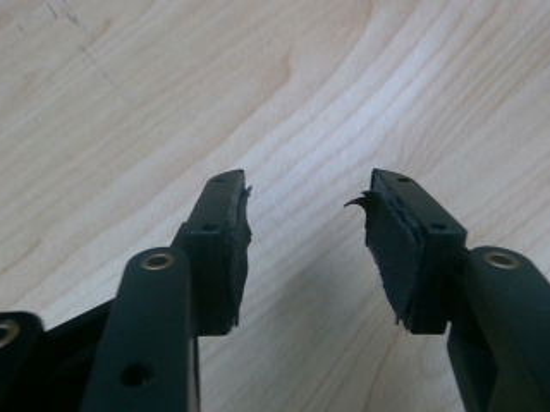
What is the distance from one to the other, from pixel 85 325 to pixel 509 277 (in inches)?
3.08

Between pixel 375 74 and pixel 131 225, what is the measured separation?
0.121 m

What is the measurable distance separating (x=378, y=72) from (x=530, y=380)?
0.451 ft

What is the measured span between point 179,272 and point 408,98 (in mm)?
123

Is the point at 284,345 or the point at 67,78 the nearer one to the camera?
the point at 284,345

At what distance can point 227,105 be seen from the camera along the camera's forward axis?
0.168 meters

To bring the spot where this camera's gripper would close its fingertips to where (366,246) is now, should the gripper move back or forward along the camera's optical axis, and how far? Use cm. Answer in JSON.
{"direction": "forward", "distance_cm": 1.8}

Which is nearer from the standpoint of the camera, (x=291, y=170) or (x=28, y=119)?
(x=291, y=170)

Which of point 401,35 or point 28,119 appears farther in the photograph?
point 28,119

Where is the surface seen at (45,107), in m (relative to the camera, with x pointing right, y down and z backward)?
(-0.115, -0.050, -0.189)

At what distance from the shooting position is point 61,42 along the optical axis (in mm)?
207

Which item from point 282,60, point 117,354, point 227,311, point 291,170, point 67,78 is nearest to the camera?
point 117,354

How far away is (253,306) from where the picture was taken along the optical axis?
13.0 cm

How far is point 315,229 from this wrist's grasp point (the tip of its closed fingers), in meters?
0.026

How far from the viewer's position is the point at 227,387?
121 millimetres

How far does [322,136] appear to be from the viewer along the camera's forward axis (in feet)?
0.500

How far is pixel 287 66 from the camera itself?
0.171 meters

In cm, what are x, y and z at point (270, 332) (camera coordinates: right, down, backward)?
(-0.1, 4.2, -12.5)

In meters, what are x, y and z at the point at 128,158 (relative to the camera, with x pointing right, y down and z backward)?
(-0.065, -0.021, -0.166)

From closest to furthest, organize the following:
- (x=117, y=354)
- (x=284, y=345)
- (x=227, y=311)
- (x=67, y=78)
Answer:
(x=117, y=354), (x=227, y=311), (x=284, y=345), (x=67, y=78)

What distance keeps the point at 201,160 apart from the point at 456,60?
11.5cm

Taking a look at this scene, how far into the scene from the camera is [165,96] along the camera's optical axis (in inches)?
6.95

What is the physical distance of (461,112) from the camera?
145 millimetres

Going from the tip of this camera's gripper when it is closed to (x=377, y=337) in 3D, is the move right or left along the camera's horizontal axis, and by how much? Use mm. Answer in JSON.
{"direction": "right", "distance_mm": 21}

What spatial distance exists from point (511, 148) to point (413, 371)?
8.8 cm

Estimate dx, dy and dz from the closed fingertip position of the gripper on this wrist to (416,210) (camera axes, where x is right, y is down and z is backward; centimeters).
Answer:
(2.0, -0.1, 2.9)

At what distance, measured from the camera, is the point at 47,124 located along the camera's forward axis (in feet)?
0.603
